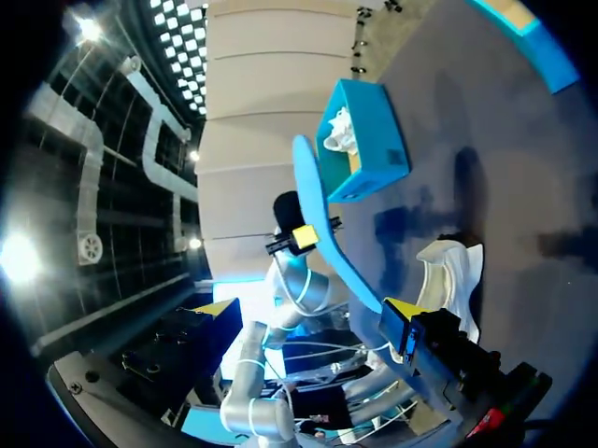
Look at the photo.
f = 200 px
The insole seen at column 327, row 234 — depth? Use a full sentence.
The camera is separated from the insole seen at column 327, row 234 by 0.216 m.
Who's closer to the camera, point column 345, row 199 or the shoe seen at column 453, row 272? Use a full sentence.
Of point column 345, row 199 and the shoe seen at column 453, row 272, nearest the camera position is the shoe seen at column 453, row 272.
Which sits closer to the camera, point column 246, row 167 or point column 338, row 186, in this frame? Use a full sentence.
Of the two, point column 246, row 167 and point column 338, row 186, the one nearest the camera is point column 338, row 186.
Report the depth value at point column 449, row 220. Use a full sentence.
From the viewpoint of this photo, point column 449, row 220 is 0.330 m away.
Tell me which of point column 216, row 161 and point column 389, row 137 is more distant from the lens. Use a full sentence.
Measured from the camera, the farther of point column 216, row 161 and point column 389, row 137 is point column 216, row 161.
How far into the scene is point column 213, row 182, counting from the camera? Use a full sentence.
Point column 213, row 182 sits 1.738 m from the camera.
